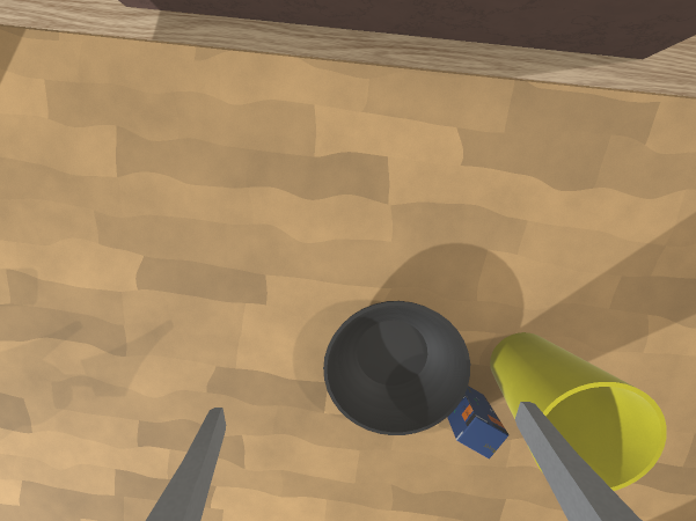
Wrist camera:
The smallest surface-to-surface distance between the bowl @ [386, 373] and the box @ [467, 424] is 0.005 meters.
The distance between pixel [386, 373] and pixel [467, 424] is 0.078 meters.
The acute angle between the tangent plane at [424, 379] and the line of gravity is 55°.
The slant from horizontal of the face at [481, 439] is 0°.
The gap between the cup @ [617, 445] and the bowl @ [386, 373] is 0.025 meters.
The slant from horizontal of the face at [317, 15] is 90°.
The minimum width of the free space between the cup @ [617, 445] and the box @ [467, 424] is 0.011 meters.
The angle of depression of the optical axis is 80°.
